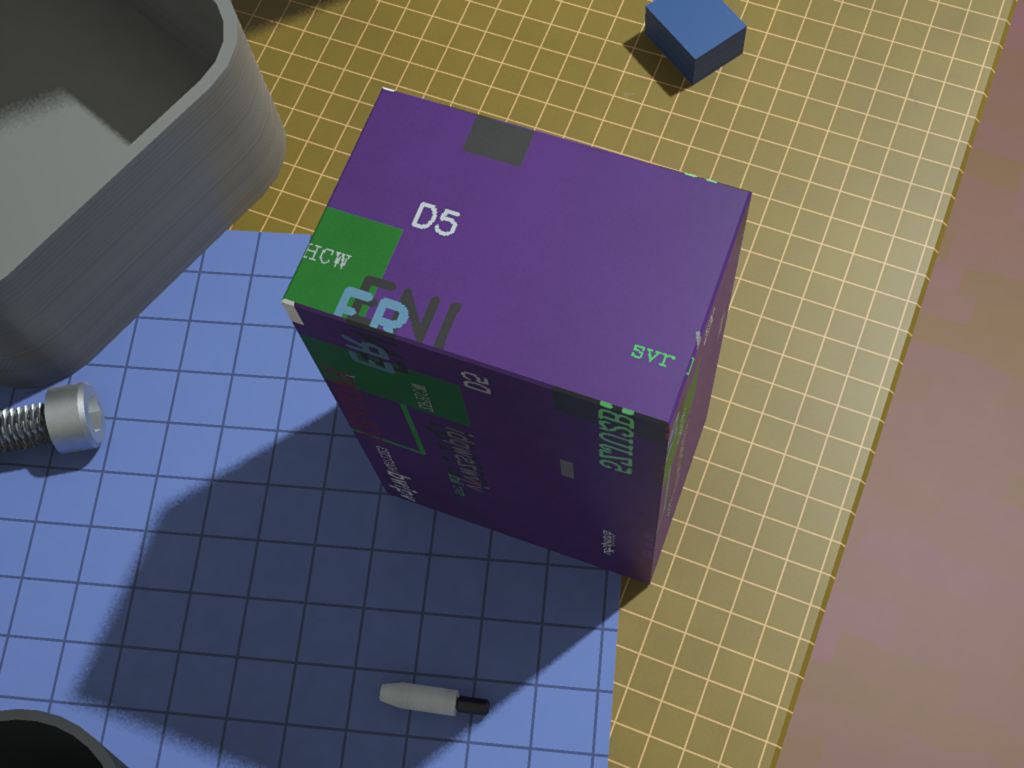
Query: How far back from the lens is the spot at (635, 177) in inches?
Result: 12.6 in
Query: Q: distance between the block @ (695, 34) and the plug @ (432, 699) in inches?
Result: 10.8 in
Query: If I'm looking through this camera, how far away is the box @ (521, 325) in inches?
Result: 12.1 in
Query: What's the distance to the spot at (943, 763) from the camera position in inches?
Result: 42.9 in
